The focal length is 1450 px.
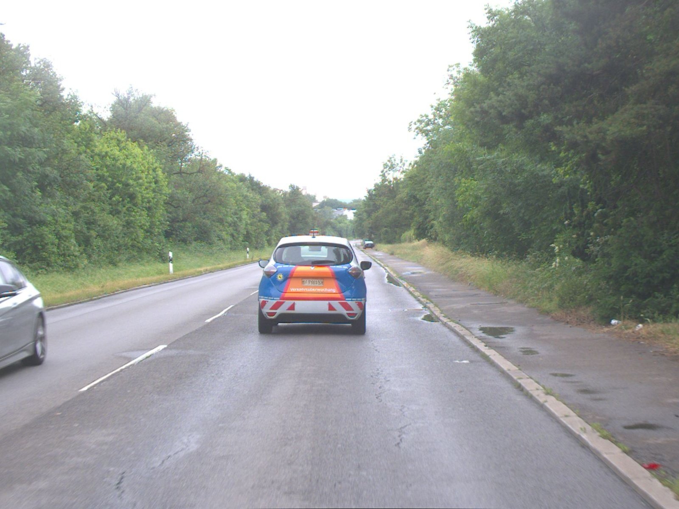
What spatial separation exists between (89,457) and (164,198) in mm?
67748

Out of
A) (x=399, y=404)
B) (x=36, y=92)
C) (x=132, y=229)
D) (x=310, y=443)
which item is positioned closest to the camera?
(x=310, y=443)

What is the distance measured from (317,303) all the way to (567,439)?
11083 millimetres

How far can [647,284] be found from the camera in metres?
21.8

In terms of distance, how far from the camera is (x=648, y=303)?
21204 millimetres

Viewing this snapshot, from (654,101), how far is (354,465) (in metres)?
12.2

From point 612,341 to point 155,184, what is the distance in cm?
5403

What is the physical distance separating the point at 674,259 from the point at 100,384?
9328 millimetres

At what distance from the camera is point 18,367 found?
16044 millimetres

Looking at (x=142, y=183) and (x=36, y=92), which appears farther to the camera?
(x=142, y=183)

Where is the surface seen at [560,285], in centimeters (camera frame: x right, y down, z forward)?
(432, 60, 2834)

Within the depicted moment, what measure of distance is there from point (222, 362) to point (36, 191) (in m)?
37.2

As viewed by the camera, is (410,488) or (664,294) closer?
(410,488)

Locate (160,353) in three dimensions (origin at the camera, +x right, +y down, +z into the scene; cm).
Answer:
(-234, 129, 1908)

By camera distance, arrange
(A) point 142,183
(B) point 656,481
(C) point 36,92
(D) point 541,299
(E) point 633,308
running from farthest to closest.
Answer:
(A) point 142,183 > (C) point 36,92 > (D) point 541,299 > (E) point 633,308 > (B) point 656,481

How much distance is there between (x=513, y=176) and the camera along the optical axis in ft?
105

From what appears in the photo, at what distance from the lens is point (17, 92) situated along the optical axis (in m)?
55.1

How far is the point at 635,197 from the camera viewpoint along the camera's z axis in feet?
76.8

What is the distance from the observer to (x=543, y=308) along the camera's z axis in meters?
27.4

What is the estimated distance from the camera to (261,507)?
8.09m

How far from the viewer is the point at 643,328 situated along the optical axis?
20745 mm

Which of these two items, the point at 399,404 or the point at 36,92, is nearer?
the point at 399,404

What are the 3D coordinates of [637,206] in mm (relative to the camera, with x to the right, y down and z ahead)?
(4804, -766, 23394)
